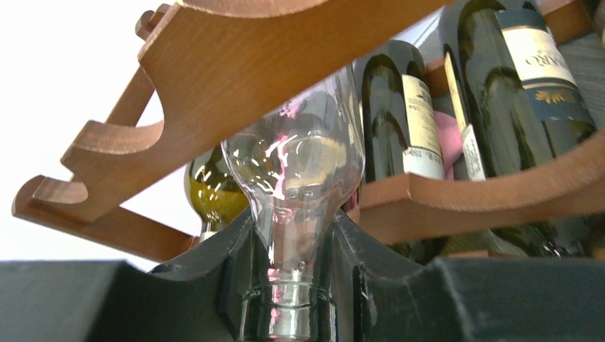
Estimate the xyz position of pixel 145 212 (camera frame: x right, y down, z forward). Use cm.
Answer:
(-24.6, 6.1, 49.4)

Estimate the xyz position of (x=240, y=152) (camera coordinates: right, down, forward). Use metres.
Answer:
(-0.021, -0.008, 0.113)

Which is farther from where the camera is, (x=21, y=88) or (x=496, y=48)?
(x=21, y=88)

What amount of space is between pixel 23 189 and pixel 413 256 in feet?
0.903

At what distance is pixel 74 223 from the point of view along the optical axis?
0.220 meters

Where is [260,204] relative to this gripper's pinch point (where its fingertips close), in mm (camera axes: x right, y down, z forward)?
(-11, -7, -39)

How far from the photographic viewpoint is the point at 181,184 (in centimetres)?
49.2

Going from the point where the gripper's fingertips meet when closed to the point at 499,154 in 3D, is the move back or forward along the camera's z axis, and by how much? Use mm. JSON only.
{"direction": "forward", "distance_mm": 48}

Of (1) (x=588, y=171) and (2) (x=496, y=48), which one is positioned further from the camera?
(2) (x=496, y=48)

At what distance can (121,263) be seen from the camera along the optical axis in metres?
0.039

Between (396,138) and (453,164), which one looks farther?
(453,164)

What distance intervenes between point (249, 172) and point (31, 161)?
438 millimetres

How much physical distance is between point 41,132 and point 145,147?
1.234 ft

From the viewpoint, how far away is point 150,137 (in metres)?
0.121

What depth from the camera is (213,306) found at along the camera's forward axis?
6.7 cm

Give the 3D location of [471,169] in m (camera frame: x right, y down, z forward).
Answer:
(0.117, -0.003, 0.208)

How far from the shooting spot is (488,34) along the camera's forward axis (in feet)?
0.753

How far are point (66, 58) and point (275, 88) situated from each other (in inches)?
15.69

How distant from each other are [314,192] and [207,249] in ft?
0.131

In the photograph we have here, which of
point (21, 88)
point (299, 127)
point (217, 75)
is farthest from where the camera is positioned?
point (21, 88)

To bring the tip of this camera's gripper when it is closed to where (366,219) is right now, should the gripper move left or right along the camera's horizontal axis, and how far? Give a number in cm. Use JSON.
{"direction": "right", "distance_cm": 3.6}

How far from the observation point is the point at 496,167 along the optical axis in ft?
0.648

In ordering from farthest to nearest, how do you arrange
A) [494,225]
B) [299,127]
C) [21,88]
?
1. [21,88]
2. [494,225]
3. [299,127]

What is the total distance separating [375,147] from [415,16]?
0.643ft

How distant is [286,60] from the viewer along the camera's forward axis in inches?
3.06

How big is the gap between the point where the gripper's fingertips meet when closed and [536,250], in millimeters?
148

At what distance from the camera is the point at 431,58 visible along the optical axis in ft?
1.121
